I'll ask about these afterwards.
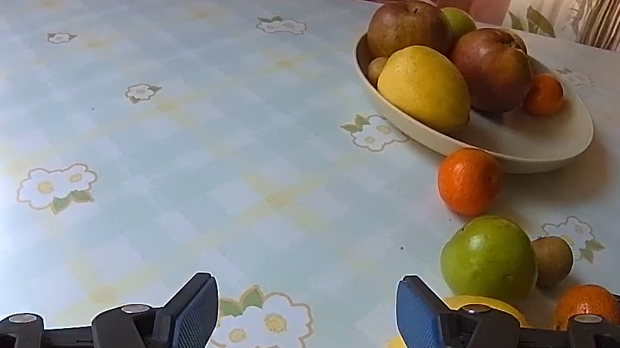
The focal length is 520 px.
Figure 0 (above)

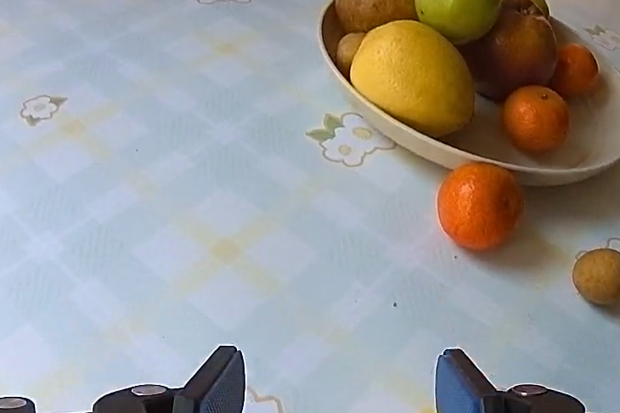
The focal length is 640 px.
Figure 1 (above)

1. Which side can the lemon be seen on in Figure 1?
Right
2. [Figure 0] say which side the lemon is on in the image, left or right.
Right
